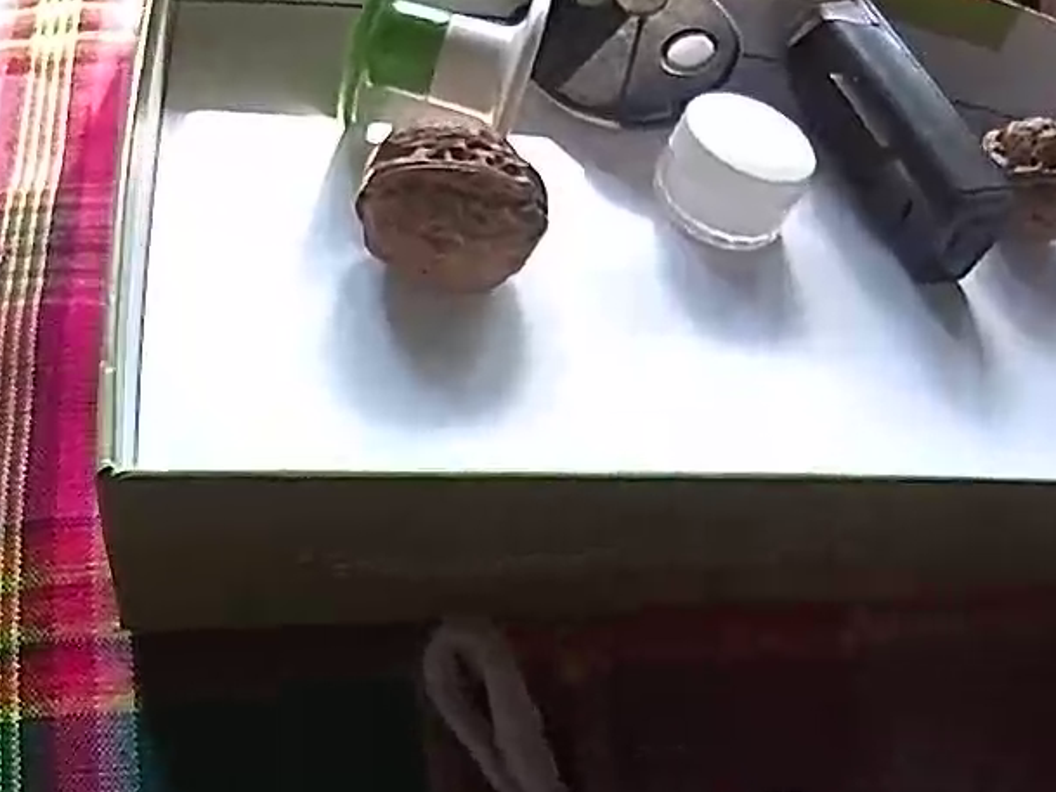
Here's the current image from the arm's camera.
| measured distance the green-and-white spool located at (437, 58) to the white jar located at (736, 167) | 5.5 centimetres |
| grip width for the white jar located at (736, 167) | 2.6 centimetres |
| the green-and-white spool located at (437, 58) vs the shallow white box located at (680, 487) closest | The shallow white box |
